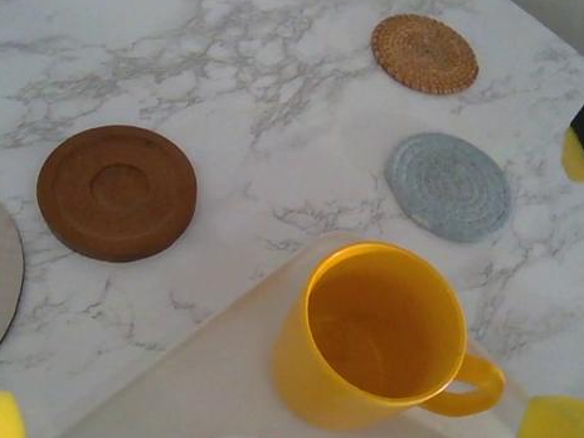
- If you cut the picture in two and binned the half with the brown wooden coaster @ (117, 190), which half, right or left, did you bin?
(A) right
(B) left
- B
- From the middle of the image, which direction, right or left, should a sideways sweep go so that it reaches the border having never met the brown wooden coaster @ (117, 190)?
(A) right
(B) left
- A
